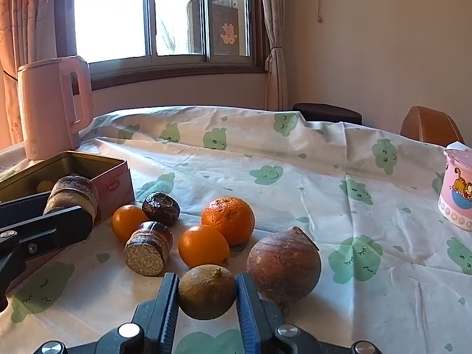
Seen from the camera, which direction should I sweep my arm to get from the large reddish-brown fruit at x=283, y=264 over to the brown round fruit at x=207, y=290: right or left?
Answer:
left
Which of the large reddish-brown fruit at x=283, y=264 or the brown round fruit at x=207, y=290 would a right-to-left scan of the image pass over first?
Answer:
the large reddish-brown fruit
